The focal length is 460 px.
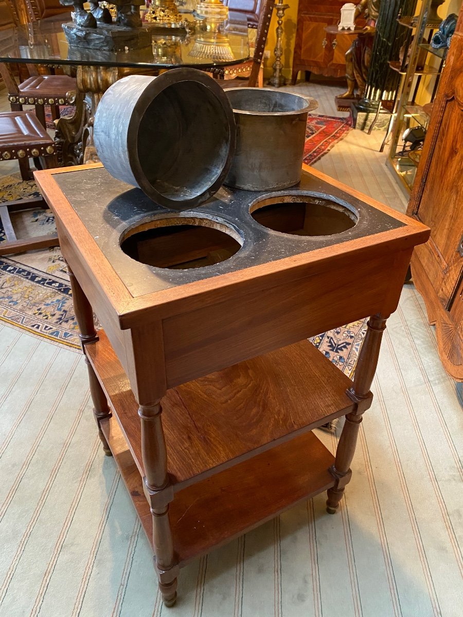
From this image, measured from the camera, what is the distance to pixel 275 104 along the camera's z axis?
1116mm

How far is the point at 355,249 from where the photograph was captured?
2.57 ft

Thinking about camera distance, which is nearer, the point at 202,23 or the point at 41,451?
the point at 41,451

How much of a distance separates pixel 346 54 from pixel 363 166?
1.73 metres

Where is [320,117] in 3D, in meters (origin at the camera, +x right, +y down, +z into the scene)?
(0.86, -1.84, 4.49)

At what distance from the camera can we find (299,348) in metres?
1.29

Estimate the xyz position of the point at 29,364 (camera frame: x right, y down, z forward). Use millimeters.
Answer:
(-747, 207, 1721)

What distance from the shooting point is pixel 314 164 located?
3449 millimetres

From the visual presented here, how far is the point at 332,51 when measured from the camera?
5.32 meters

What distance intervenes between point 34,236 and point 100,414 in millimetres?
1498

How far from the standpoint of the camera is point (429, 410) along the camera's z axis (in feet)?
5.25

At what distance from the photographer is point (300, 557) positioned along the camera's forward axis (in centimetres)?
119

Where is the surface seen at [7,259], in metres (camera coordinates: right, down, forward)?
(-1.12, -0.24, 2.32)

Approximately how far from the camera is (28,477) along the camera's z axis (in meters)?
1.34

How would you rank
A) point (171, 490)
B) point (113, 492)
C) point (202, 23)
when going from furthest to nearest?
point (202, 23) > point (113, 492) > point (171, 490)

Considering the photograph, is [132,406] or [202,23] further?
[202,23]

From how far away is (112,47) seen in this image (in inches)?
83.1

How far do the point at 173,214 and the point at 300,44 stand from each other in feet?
18.2

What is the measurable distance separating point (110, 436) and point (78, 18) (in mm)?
1910

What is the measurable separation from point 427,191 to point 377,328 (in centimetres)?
124

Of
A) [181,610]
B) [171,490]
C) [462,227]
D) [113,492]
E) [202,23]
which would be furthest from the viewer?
[202,23]

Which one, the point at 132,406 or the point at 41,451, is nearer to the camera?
the point at 132,406

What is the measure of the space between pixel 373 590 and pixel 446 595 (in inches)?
7.0
